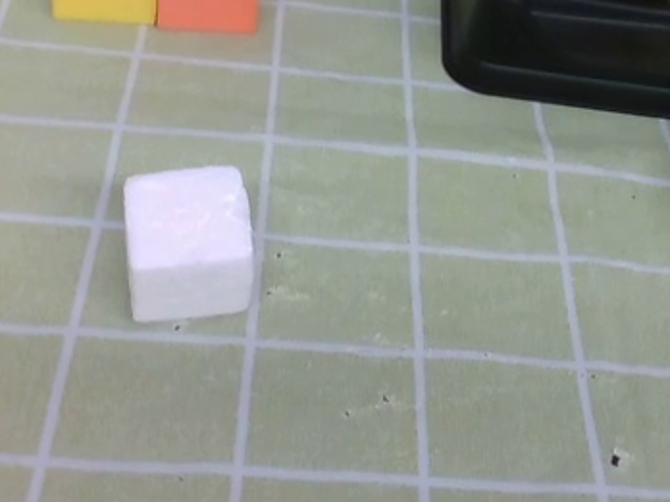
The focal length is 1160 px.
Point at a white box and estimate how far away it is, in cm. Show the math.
Position in the image: (187, 214)
Opposite edges: (184, 170), (195, 318)
Size in the image = √((195 - 184)² + (318 - 170)²) = 148 px
Actual size ≈ 4.3 cm
Depth = focal length · actual size / size in the image = 1160 · 4.3 / 148 = 33.7 cm
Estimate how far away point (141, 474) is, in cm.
29.8
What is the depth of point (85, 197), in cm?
36.4
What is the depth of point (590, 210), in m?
0.399
